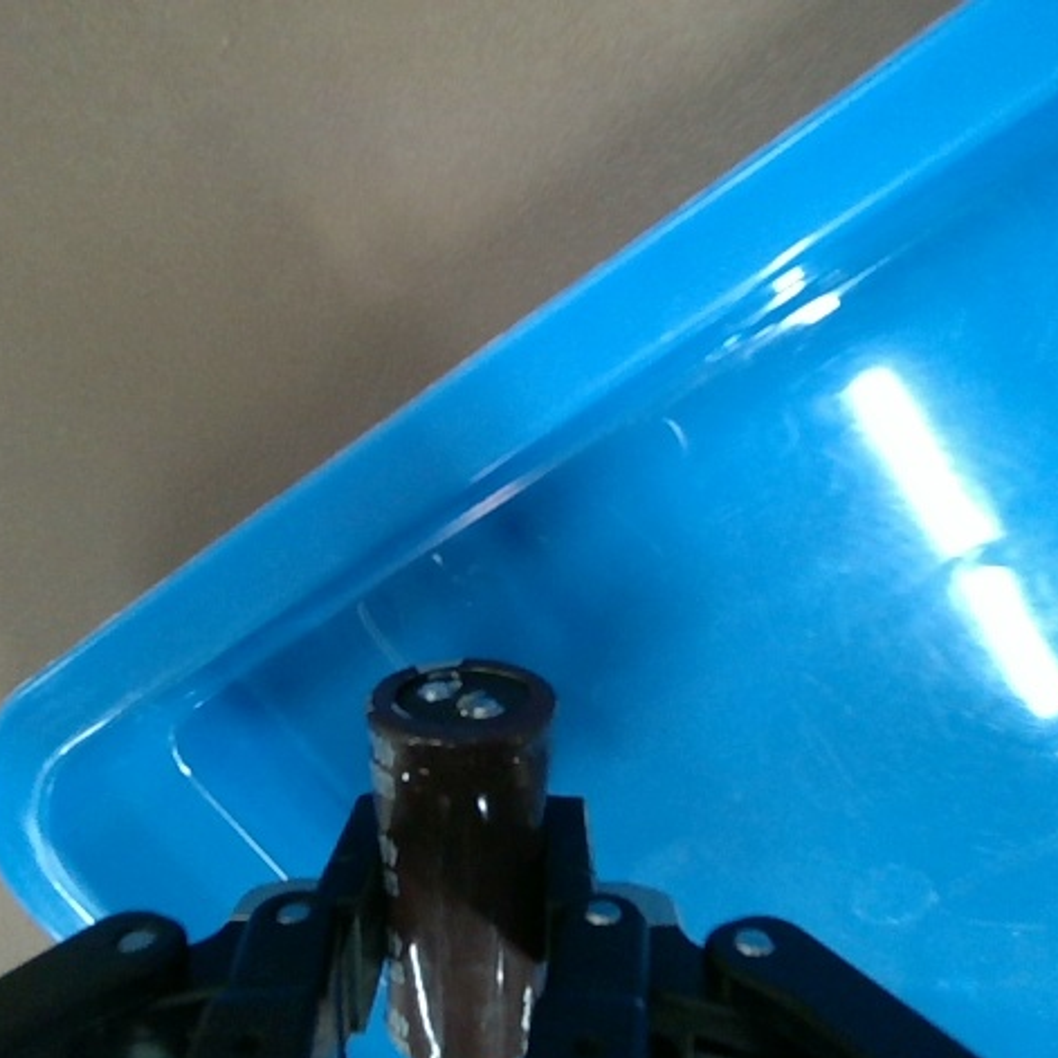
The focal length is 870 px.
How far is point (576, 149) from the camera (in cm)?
13.3
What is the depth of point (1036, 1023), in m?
0.180
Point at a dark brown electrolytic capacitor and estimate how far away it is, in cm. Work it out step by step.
Pixel: (459, 731)
Opposite edges: (385, 868), (540, 868)
Span in pixels = 540 - 385 = 155 px
True span ≈ 2.3 cm
Distance from the camera = focal length · true span / span in pixels = 870 · 2.3 / 155 = 12.9 cm
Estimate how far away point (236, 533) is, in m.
0.123
